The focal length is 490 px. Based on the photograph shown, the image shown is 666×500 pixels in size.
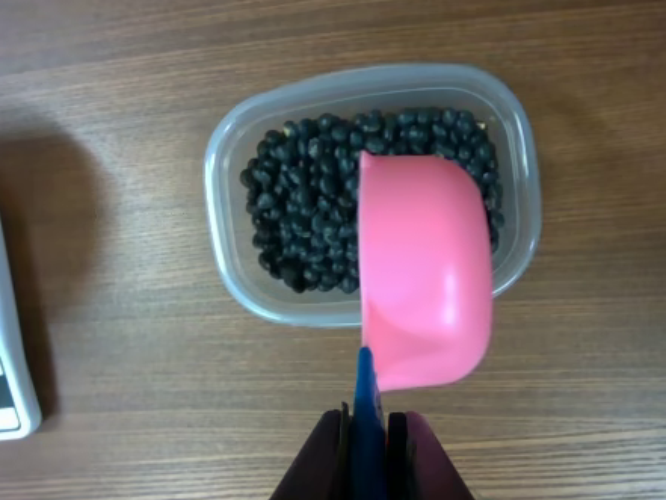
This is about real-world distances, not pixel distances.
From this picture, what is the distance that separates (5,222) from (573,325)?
38.5 cm

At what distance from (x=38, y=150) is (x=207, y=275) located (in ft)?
0.475

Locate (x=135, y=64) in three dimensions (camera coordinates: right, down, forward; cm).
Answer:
(-12.8, -12.1, 33.2)

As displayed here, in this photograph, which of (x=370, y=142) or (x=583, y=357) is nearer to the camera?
(x=370, y=142)

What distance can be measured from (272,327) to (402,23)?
0.684 ft

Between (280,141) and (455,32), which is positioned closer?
(280,141)

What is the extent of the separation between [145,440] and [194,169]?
0.189m

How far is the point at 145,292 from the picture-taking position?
1.116 ft

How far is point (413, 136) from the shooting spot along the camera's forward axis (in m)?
0.255

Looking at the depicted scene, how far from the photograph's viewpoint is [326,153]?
255 mm

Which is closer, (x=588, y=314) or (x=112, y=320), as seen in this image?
(x=588, y=314)

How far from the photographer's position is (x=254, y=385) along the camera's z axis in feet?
1.083

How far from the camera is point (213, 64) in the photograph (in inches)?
12.68

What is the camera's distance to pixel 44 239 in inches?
13.83

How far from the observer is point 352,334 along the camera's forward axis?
1.038ft

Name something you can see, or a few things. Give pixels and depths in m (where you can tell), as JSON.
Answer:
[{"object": "pink scoop", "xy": [423, 295], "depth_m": 0.121}, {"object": "clear plastic tub", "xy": [222, 144]}]

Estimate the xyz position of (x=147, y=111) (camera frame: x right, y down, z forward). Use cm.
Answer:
(-12.1, -9.1, 33.2)

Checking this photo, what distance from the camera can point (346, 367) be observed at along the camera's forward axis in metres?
0.318
